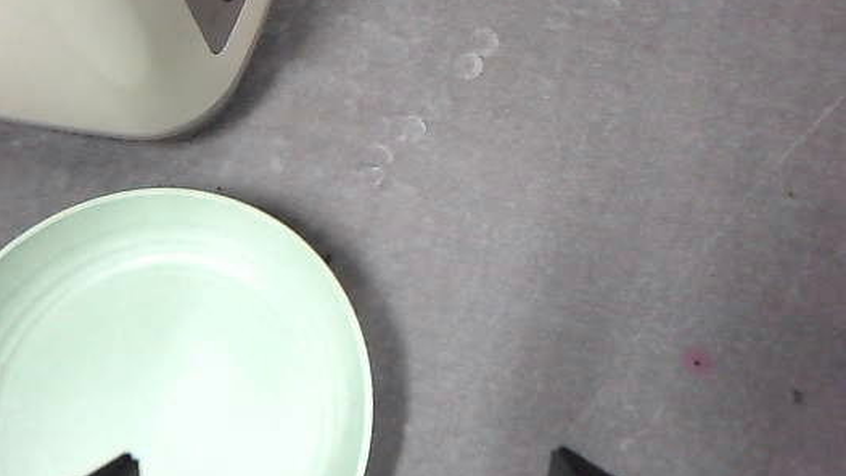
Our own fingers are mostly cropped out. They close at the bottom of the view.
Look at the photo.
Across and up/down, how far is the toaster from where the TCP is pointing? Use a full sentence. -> Move the gripper 3.7 inches to the left and 2.7 inches up.
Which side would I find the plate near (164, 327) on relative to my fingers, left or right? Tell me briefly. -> It's left for the plate.
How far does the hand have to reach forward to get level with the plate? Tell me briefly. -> The plate is 7.8 inches ahead.
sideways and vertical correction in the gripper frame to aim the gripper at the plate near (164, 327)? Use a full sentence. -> The gripper should go 3.2 inches to the left and 2.3 inches down.
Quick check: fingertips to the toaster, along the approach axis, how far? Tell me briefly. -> Something like 7.3 inches.
